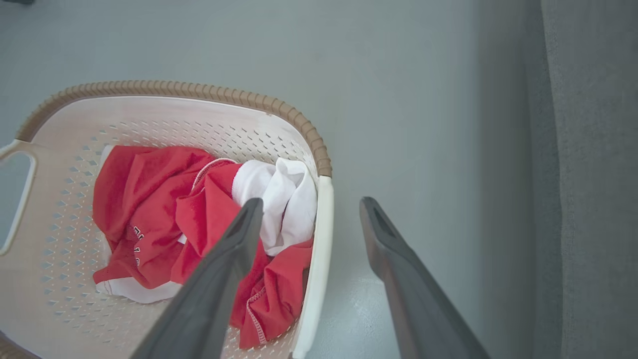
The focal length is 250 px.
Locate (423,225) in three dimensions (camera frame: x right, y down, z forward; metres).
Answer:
(0.110, 0.030, 0.263)

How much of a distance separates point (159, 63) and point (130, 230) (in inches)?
9.34

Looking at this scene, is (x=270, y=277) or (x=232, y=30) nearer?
(x=270, y=277)

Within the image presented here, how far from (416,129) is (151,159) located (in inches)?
11.00

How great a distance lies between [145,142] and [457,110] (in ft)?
1.090

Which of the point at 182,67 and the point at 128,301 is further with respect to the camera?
the point at 182,67

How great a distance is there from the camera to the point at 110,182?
22.4 cm

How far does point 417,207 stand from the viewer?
0.266 metres

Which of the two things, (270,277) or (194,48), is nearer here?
(270,277)

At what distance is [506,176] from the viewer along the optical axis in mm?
258

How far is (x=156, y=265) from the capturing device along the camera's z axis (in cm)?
22.6

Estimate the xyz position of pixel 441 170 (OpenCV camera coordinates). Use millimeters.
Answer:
(133, -30, 270)

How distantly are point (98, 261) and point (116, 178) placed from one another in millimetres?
90

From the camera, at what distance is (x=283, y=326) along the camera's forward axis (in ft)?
0.615

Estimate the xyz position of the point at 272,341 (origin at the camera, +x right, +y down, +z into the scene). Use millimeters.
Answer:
(-38, 113, 190)

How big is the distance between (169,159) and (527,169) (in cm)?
37.0

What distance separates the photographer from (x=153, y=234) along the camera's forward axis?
0.221 meters

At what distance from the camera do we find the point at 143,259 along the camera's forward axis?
22.3 cm

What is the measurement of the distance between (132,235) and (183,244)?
2.16 inches

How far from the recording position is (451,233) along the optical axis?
10.10 inches

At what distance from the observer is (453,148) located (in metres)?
0.272
